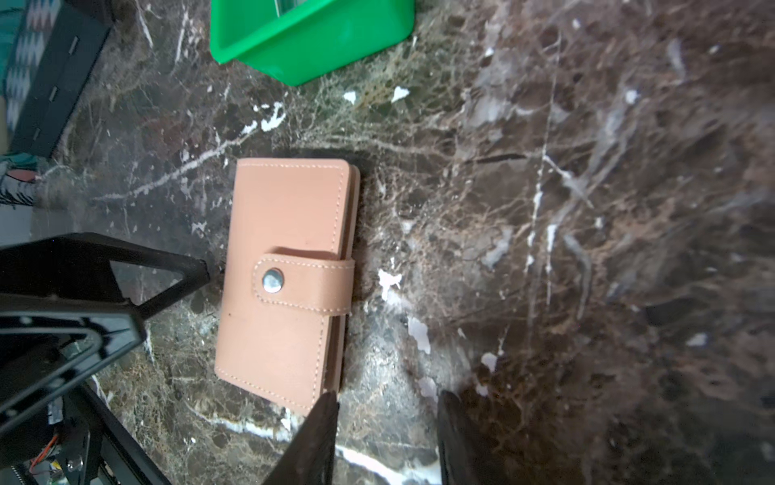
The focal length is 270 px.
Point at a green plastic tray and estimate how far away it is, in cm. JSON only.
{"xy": [297, 44], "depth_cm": 11.8}
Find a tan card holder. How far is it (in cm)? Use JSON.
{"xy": [292, 231], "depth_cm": 12.3}
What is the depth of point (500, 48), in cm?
10.3
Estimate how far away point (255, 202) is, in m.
0.13
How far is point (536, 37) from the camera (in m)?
0.10
